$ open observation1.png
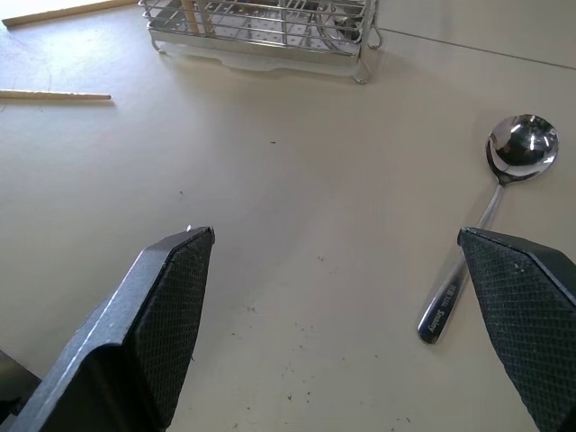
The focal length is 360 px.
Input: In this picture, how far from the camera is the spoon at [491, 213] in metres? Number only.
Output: 0.226
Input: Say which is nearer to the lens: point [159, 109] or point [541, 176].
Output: point [541, 176]
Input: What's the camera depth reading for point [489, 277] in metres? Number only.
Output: 0.088
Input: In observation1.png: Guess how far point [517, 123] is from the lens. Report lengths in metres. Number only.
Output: 0.248
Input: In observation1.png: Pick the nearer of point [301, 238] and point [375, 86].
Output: point [301, 238]
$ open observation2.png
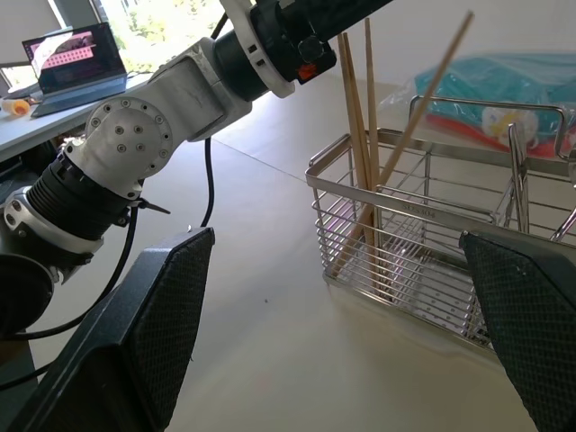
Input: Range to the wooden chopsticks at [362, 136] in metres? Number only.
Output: 0.312
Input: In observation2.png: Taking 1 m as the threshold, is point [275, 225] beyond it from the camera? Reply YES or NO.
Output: NO
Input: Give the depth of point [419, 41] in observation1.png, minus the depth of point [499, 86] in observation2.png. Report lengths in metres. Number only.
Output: -0.139
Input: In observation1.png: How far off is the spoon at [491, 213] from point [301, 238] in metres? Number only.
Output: 0.123
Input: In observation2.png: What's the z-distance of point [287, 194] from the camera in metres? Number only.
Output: 0.519
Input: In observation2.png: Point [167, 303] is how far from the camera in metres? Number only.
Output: 0.069
